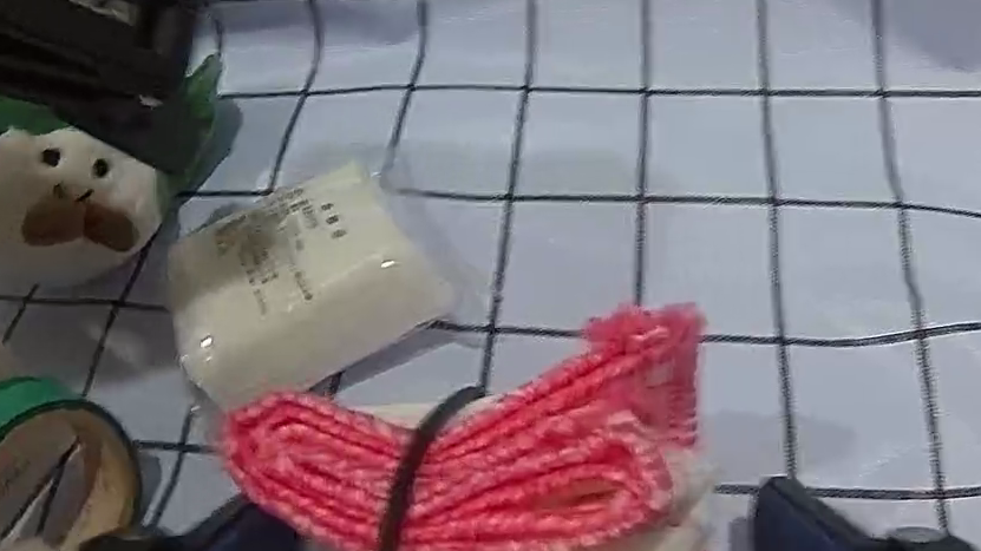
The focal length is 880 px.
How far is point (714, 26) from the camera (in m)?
0.234
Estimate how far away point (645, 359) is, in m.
0.116
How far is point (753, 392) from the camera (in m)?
0.189
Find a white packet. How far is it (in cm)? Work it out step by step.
Location: (287, 288)
Edges: (178, 346), (403, 229)
Size in the image = √((403 - 178)² + (346 - 229)²) = 254 px
Real size ≈ 5.6 cm
Depth = focal length × real size / size in the image = 880 × 5.6 / 254 = 19.4 cm
